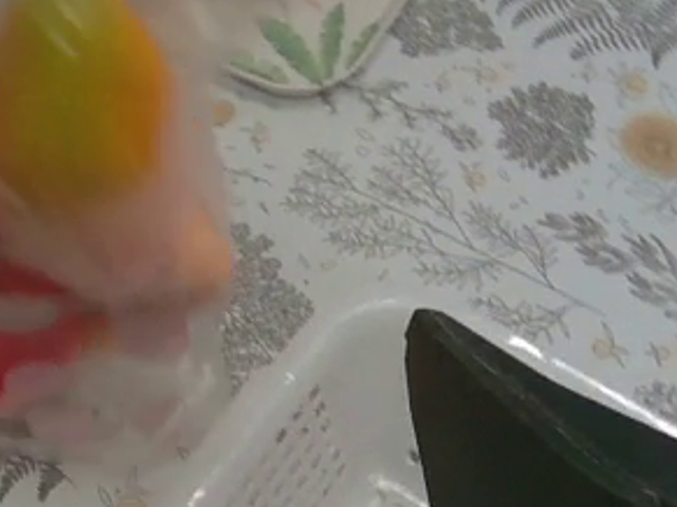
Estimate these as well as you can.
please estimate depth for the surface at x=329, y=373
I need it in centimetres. ~33.9 cm.
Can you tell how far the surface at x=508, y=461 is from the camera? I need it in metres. ~0.107 m.
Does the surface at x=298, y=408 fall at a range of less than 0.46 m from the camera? Yes.
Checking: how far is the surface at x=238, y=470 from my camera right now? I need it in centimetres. ~31.1 cm.
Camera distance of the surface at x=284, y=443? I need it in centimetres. ~33.3 cm.
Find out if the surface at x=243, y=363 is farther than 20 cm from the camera Yes.
